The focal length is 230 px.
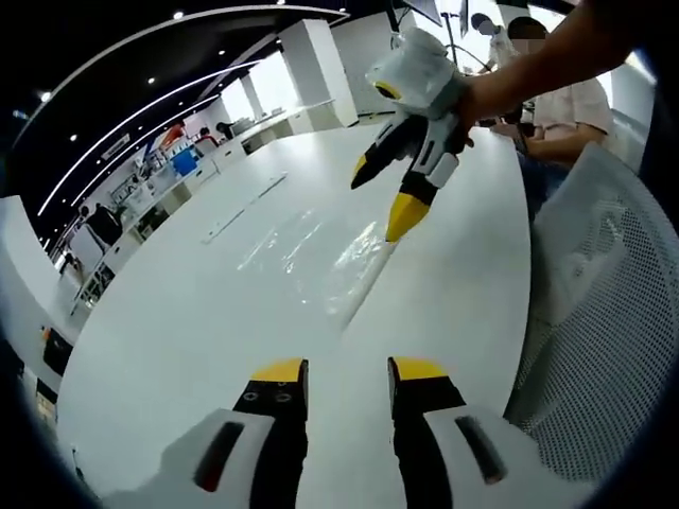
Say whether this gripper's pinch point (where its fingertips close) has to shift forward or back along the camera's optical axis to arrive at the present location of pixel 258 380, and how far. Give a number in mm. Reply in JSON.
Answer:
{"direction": "back", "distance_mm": 39}

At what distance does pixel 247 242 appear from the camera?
15.79 inches

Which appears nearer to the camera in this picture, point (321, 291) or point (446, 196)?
point (321, 291)

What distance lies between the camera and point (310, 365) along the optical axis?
0.200 metres

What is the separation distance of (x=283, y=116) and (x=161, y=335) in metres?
3.800

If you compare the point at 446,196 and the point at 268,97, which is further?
the point at 268,97

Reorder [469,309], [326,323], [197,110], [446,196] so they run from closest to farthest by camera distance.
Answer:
[469,309], [326,323], [446,196], [197,110]

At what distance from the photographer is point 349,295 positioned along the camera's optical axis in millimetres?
251

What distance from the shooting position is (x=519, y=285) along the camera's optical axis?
0.622 ft

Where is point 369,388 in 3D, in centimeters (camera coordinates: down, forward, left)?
(11.3, 17.0, -2.0)

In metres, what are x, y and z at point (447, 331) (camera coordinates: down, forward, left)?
(0.069, 0.187, -0.094)

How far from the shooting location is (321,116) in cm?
346.3

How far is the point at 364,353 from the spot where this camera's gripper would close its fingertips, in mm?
84

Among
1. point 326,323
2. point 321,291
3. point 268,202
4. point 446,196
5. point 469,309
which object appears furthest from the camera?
point 268,202

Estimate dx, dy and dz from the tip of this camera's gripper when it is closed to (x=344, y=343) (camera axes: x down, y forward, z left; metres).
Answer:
(0.033, 0.085, 0.000)

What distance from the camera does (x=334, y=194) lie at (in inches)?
17.20

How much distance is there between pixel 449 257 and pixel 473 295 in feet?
0.199

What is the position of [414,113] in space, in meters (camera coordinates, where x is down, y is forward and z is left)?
(-0.155, 0.199, -0.073)

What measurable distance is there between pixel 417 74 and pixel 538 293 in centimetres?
26.0

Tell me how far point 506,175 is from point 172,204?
4203 millimetres

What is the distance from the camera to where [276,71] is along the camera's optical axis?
3.768 metres

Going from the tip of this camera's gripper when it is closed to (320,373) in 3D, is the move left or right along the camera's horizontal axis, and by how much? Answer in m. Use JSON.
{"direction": "left", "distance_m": 0.022}

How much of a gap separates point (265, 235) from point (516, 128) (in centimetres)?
78.9

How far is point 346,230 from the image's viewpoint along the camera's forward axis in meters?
0.340

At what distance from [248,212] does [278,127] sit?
3.113 m

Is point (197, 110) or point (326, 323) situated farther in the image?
point (197, 110)

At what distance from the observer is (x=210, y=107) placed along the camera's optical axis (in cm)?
488.2
